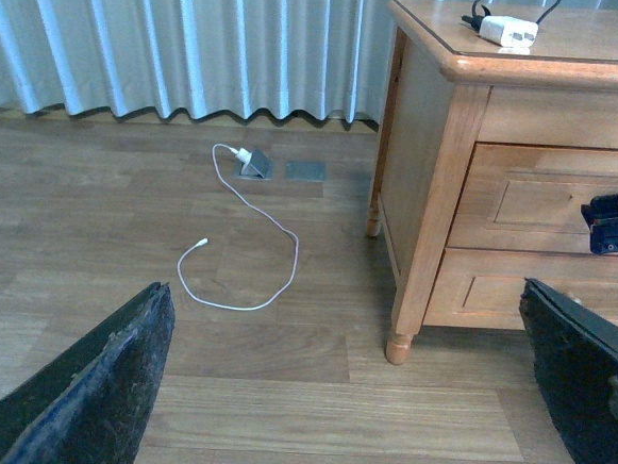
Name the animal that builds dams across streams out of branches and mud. The beaver builds dams out of branches and mud.
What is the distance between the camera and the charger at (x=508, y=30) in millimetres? 427 millimetres.
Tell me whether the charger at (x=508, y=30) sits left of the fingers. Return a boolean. False
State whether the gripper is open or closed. The gripper is open, with its two dark fingers wide apart.
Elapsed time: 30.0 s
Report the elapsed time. 30.0 seconds
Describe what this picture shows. A robot's gripper is over a wood-look floor where a white cable runs from a plug at a floor outlet, with a wooden cabinet with drawers on the right and a pale blue curtain at the back.
